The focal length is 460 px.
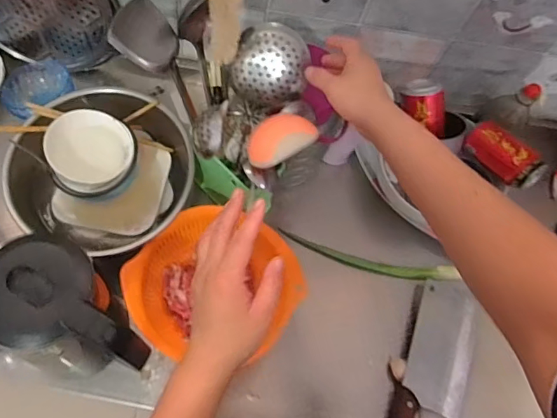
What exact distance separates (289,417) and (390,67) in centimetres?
64.2

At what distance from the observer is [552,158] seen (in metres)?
1.017

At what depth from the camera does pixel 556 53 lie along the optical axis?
82.3cm

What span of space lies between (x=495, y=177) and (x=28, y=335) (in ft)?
2.392

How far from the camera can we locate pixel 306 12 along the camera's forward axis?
75.1cm

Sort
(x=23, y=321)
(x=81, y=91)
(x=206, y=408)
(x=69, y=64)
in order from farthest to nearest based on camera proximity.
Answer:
1. (x=69, y=64)
2. (x=81, y=91)
3. (x=23, y=321)
4. (x=206, y=408)

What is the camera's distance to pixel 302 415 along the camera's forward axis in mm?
839

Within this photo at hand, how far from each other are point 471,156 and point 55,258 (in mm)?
673

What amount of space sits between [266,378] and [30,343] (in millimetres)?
461

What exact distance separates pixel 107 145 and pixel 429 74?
0.583m

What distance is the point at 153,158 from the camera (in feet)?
2.616

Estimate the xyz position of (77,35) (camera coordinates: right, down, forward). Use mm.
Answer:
(-382, -330, 808)

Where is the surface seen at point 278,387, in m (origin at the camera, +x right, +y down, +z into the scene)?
(-0.007, 0.305, 0.844)

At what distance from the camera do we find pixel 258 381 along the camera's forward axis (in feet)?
2.774

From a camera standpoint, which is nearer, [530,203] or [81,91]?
[81,91]

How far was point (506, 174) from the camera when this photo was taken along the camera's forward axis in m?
0.798

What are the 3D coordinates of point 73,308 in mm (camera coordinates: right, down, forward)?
(-225, 106, 489)

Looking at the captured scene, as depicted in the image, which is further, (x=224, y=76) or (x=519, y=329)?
(x=224, y=76)

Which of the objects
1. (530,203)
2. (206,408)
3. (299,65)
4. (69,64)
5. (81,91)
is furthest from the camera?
(530,203)

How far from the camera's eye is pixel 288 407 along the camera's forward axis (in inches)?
33.04

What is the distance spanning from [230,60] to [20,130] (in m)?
0.377

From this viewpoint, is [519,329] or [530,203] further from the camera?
[530,203]

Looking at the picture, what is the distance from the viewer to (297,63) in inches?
23.64
